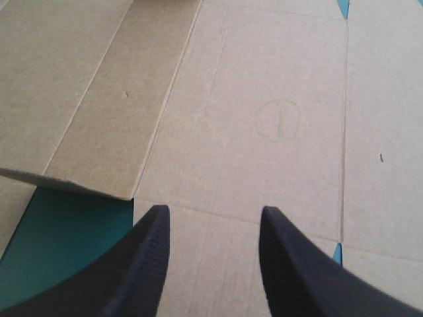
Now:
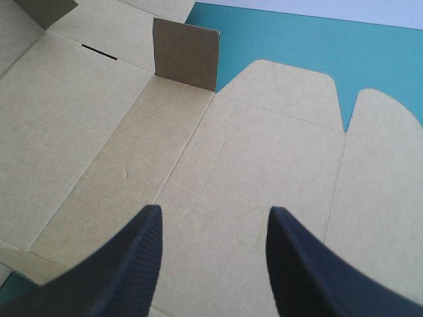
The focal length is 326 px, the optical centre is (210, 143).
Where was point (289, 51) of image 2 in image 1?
out of view
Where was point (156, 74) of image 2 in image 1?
out of view
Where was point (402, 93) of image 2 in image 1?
out of view
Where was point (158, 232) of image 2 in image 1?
on the gripper
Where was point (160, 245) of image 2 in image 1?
on the gripper
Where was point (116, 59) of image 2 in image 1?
out of view
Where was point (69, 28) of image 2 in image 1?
out of view
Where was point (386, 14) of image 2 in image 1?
out of view
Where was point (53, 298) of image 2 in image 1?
on the gripper
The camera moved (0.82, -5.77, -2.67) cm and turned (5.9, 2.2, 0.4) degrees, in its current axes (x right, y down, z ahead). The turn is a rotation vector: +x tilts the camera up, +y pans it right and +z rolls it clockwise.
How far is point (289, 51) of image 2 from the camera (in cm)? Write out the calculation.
Same point in image 1: out of view, so can't triangulate
Depth: about 52.1 cm
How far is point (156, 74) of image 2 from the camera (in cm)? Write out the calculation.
Same point in image 1: out of view, so can't triangulate
Depth: about 49.9 cm
